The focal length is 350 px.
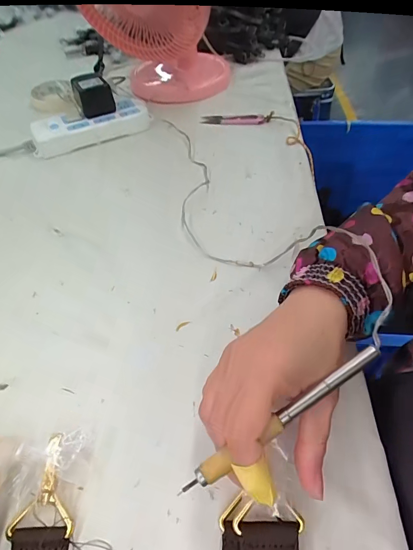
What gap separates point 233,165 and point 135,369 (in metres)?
0.321

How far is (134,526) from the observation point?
23.2 centimetres

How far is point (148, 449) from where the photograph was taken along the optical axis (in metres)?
0.260

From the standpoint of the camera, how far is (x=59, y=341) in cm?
32.5

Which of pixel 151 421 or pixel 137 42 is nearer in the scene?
pixel 151 421

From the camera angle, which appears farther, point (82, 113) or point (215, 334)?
point (82, 113)

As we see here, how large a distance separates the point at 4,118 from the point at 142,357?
1.683ft

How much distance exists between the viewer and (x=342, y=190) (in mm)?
1316

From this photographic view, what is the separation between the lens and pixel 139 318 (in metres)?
0.340

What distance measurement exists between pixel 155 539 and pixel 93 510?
0.047 metres

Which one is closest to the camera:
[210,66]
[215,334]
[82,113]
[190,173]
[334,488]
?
[334,488]

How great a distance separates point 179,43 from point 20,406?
60.4 cm

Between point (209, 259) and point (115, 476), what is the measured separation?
21.7cm

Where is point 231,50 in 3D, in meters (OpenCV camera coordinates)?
(0.057, -0.507, 0.790)

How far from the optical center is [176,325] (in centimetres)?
33.2

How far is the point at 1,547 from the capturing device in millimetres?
223

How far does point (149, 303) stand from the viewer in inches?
13.79

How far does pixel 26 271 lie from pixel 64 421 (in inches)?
7.32

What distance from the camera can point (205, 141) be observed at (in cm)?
54.4

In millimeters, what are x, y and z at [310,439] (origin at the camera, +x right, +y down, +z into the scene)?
(60, 94, 201)

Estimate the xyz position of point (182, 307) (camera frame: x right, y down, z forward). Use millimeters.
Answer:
(-23, 32, 342)

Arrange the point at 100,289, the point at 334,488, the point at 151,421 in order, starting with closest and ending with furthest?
1. the point at 334,488
2. the point at 151,421
3. the point at 100,289

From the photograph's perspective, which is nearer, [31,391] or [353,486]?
[353,486]
